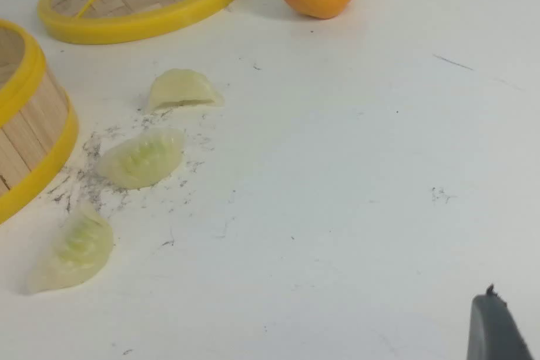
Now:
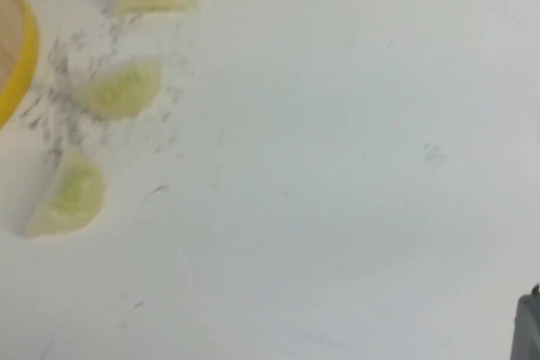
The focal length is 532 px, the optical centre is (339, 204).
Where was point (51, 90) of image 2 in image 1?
[80, 170]
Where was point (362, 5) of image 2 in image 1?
[373, 89]
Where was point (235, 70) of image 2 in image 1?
[252, 144]
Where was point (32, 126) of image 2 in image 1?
[57, 200]
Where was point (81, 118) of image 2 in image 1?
[104, 190]
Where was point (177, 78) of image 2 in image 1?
[198, 154]
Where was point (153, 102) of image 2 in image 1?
[173, 173]
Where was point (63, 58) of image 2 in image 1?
[96, 146]
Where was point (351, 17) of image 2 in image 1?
[363, 99]
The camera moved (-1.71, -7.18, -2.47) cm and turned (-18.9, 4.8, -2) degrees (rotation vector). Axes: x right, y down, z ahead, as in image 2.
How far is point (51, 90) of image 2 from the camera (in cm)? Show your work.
Match in image 1: (80, 170)
Lens distortion: small
Without the rotation = (80, 170) rotated by (18.9, -4.8, 2) degrees = (1, -35)
Parallax in y = -35 − 90 = -125 px
Pixels from centre = -35 − 204 = -239 px
Depth = (focal length × move down − pixels from centre × move ahead) / parallax = (532 × (-7.18) − (-239) × (-2.47)) / (-125) = (-3819.76 − 590.33) / (-125) = -4410.09 / (-125) = 35.3 cm
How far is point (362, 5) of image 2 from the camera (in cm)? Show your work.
Match in image 1: (373, 89)
Lens distortion: small
Without the rotation = (373, 89) rotated by (18.9, -4.8, 2) degrees = (338, -116)
Parallax in y = -116 − 5 = -121 px
Pixels from centre = -116 − 204 = -320 px
Depth = (focal length × move down − pixels from centre × move ahead) / parallax = (532 × (-7.18) − (-320) × (-2.47)) / (-121) = (-3819.76 − 790.4) / (-121) = -4610.16 / (-121) = 38.1 cm
